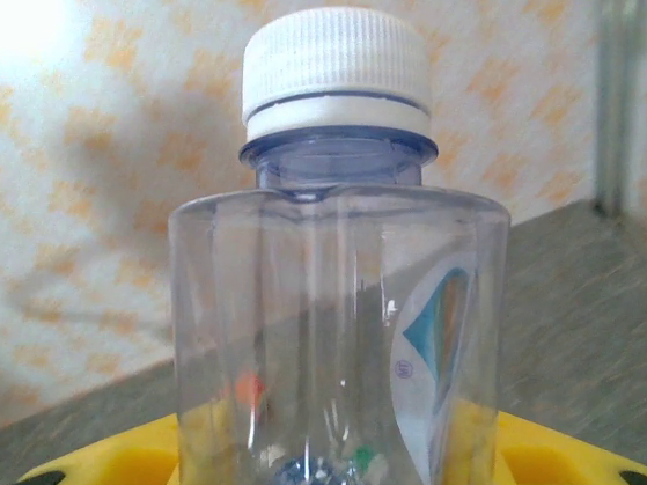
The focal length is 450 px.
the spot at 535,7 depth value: 0.470 m
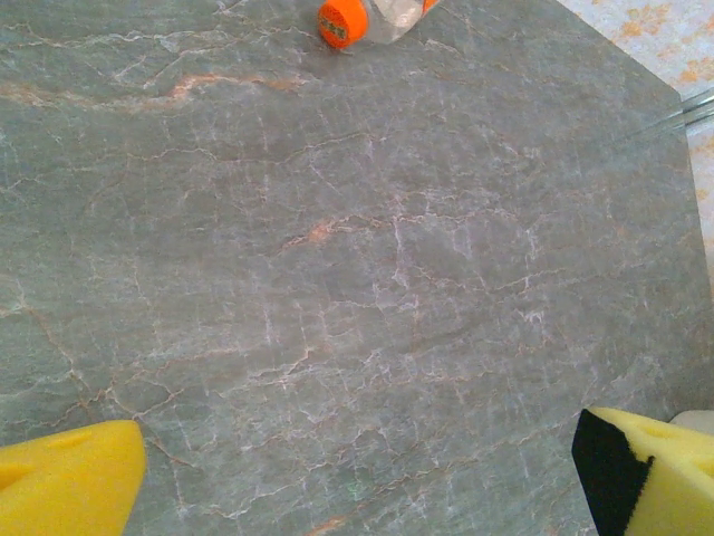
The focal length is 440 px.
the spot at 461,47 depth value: 0.386 m
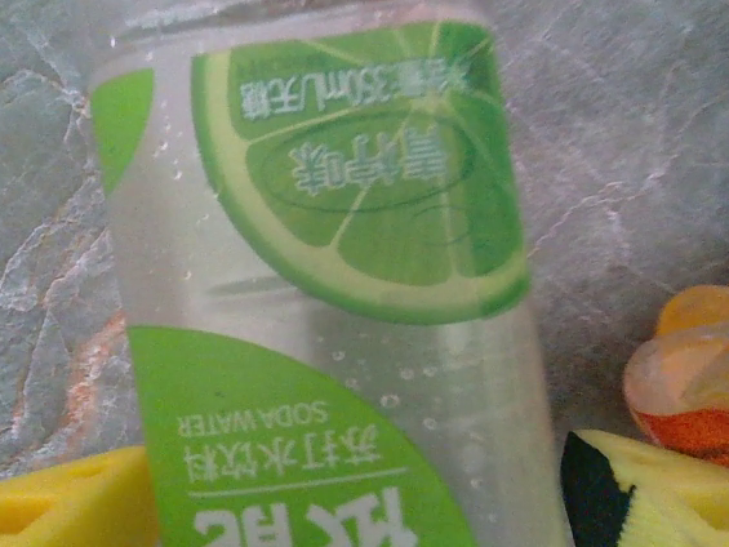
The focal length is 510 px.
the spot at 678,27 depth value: 0.112 m
